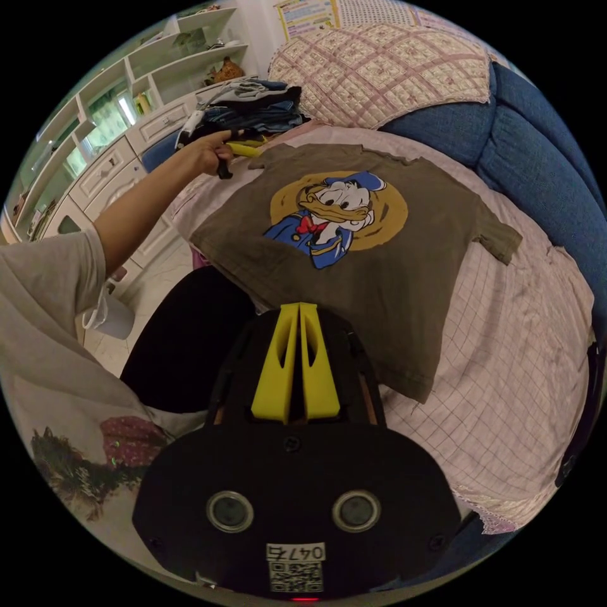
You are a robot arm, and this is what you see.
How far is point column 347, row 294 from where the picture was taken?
As far as I can tell, point column 347, row 294 is 18.2 cm from the camera.

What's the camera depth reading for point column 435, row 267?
In camera coordinates, point column 435, row 267 has a depth of 17.8 cm.

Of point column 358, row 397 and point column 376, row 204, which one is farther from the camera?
Of point column 376, row 204 and point column 358, row 397, the more distant from the viewpoint is point column 376, row 204.

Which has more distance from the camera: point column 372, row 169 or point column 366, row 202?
Of point column 366, row 202 and point column 372, row 169, the more distant from the viewpoint is point column 372, row 169.

